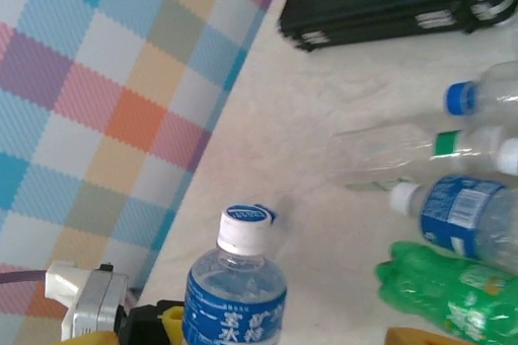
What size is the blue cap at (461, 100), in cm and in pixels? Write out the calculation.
True size ≈ 2.9 cm
Endpoints: (461, 82), (461, 115)
Size in pixels = 115 - 82 = 33 px
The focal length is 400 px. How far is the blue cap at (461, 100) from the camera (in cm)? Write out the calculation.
Distance = focal length · true size / size in pixels = 400 · 2.9 / 33 = 35.2 cm
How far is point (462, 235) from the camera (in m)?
0.30
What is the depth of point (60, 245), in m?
0.69
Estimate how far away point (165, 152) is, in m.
0.75
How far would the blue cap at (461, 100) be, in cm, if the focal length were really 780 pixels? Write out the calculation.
Distance = focal length · true size / size in pixels = 780 · 2.9 / 33 = 68.5 cm
